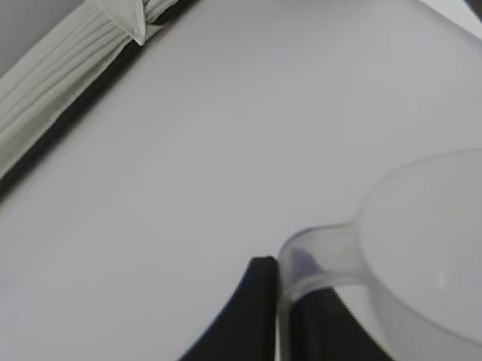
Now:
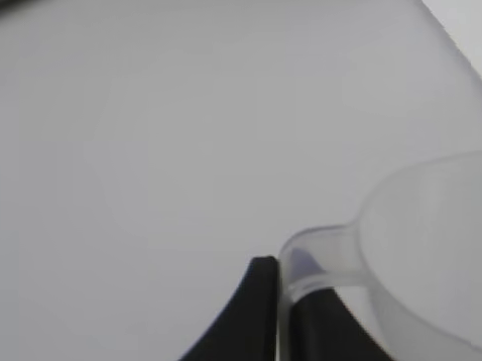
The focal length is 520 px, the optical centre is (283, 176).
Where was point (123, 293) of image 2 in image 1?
out of view
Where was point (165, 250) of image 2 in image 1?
hidden
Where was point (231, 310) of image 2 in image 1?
on the gripper
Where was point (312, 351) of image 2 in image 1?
on the gripper
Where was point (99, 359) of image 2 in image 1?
out of view
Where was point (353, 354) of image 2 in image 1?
on the gripper
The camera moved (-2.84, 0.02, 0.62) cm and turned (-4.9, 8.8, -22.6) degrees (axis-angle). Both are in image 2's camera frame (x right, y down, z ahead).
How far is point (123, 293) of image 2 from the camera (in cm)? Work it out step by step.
Same point in image 1: out of view, so can't triangulate
Estimated depth ≈ 46.7 cm
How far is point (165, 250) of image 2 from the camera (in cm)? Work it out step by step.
Same point in image 1: hidden, so can't triangulate
Estimated depth ≈ 49.0 cm
